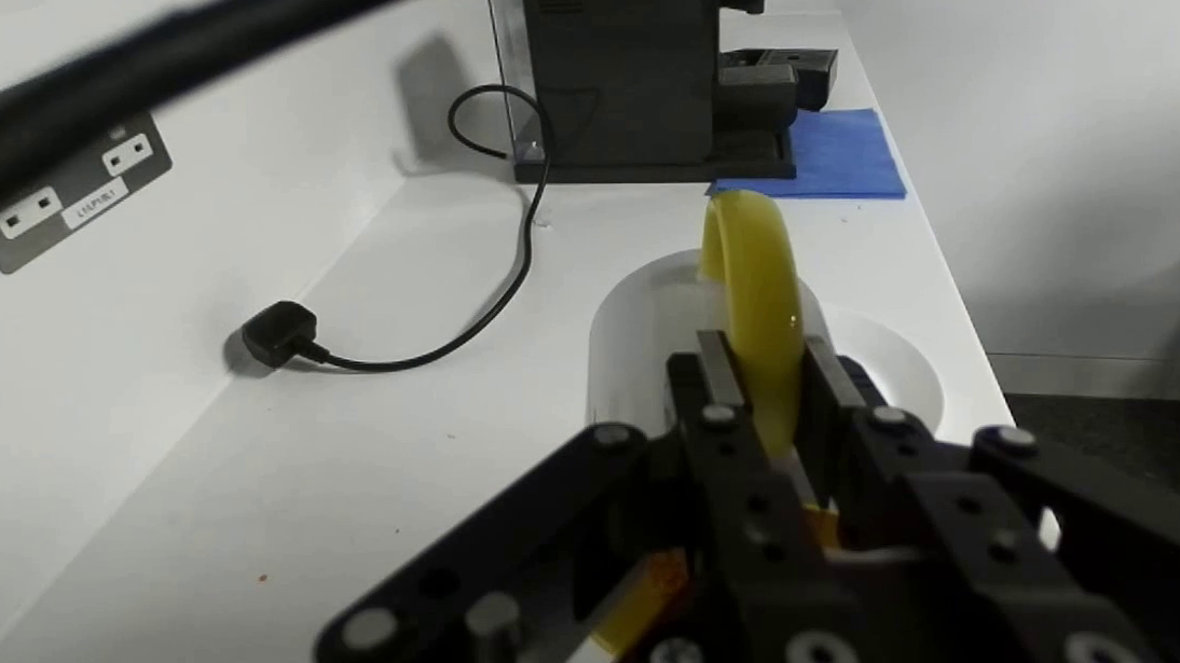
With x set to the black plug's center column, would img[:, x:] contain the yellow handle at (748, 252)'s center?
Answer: yes
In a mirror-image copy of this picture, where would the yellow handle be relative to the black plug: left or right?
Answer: left
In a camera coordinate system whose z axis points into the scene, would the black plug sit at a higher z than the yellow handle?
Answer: yes
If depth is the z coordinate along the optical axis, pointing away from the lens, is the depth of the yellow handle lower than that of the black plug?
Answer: yes
